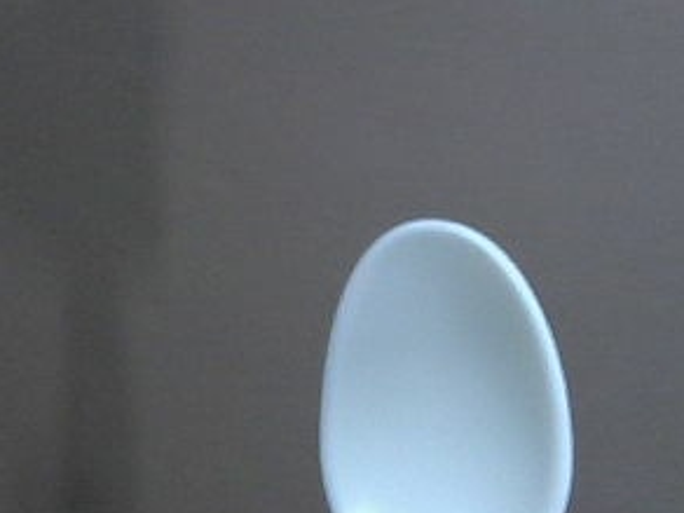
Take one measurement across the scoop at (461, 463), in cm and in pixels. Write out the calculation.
Real size: about 3.6 cm
Opposite edges: (322, 463), (572, 463)
Size in pixels = 572 - 322 = 250 px
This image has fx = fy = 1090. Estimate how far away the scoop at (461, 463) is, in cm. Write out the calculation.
Depth = focal length * real size / size in pixels = 1090 * 3.6 / 250 = 15.7 cm
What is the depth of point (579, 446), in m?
0.280
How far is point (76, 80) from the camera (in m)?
0.268
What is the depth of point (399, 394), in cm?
16.1
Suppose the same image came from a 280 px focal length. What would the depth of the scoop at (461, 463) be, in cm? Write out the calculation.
Depth = focal length * real size / size in pixels = 280 * 3.6 / 250 = 4.0 cm
